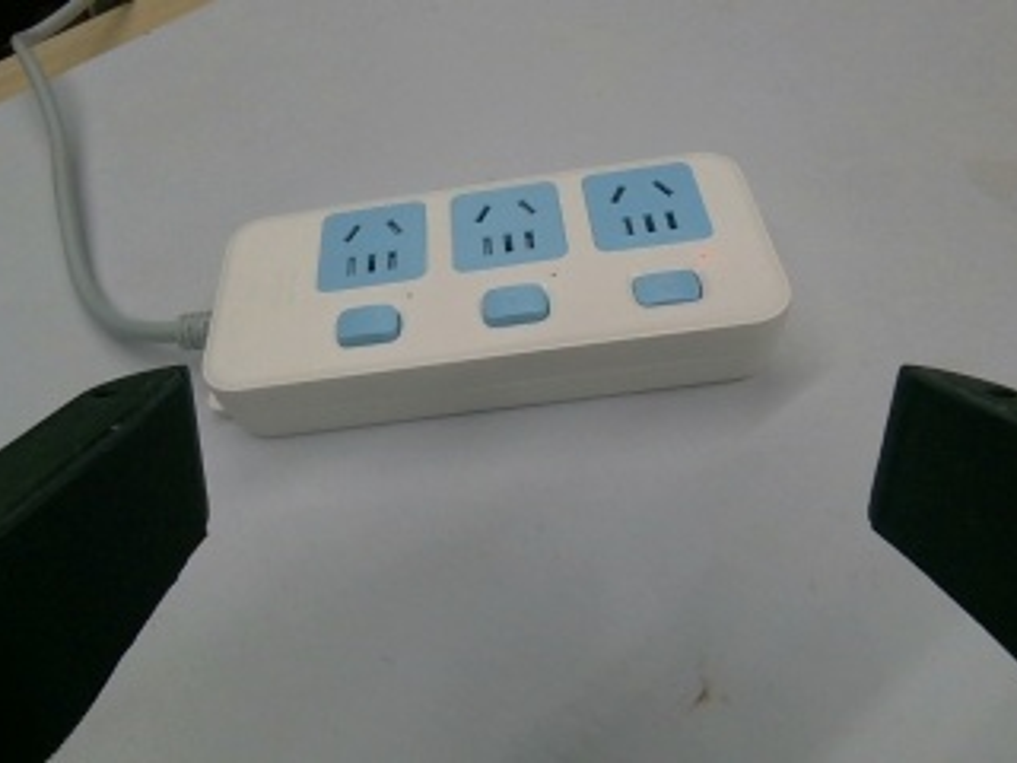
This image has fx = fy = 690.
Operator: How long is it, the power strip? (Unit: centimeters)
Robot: The longest side of the power strip is approximately 16.4cm.
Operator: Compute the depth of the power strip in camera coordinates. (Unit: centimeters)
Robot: From the lens, the power strip is about 19.5cm away.
